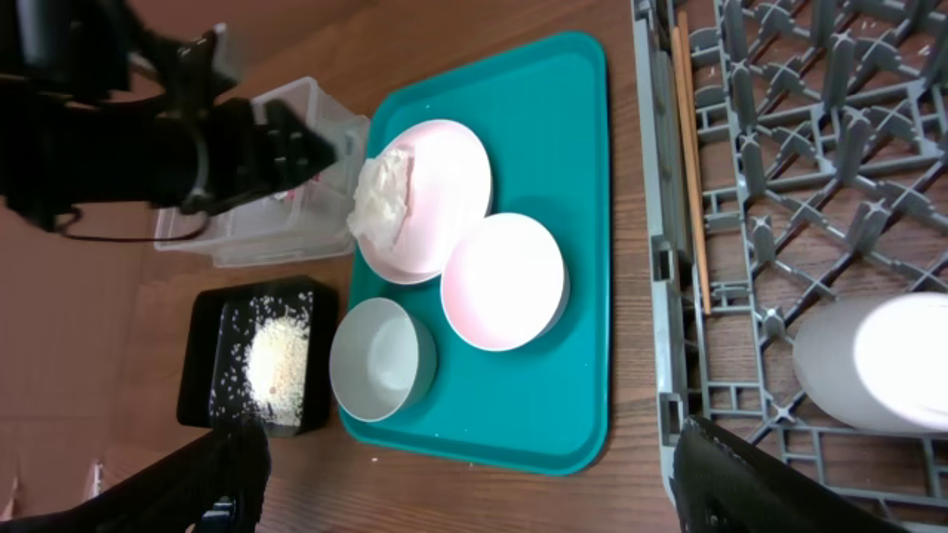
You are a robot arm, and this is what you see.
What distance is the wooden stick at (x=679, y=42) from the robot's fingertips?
approximately 41.3 cm

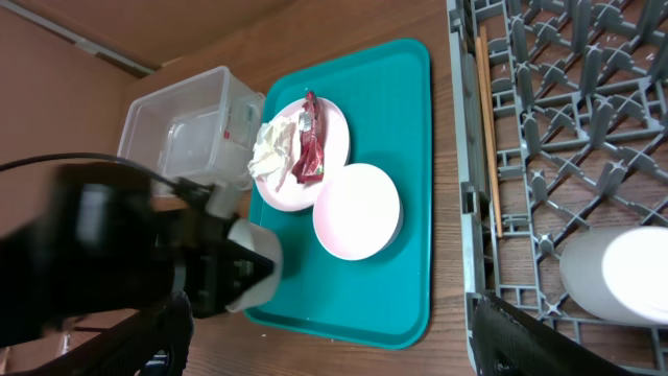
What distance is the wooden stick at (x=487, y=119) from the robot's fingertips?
approximately 35.0 cm

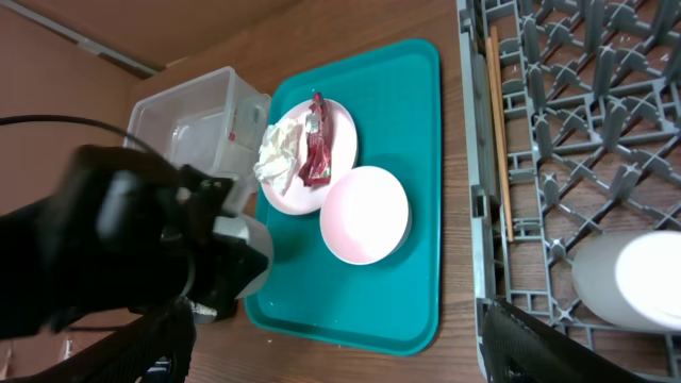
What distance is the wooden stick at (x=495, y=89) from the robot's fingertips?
approximately 37.3 cm

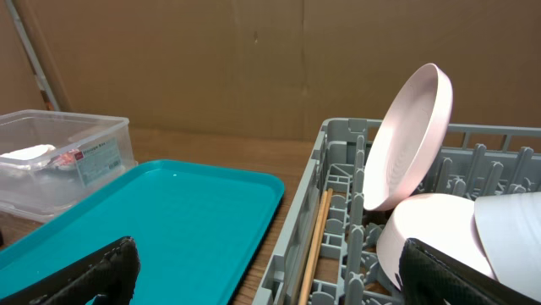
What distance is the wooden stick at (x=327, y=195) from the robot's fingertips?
approximately 31.8 cm

